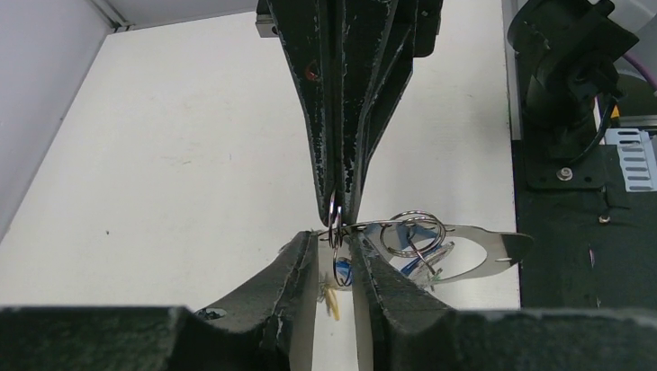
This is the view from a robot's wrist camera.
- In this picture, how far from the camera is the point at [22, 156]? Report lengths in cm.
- 60.9 cm
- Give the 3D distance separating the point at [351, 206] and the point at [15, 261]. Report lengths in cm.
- 60.1 cm
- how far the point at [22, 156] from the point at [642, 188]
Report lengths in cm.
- 81.1 cm
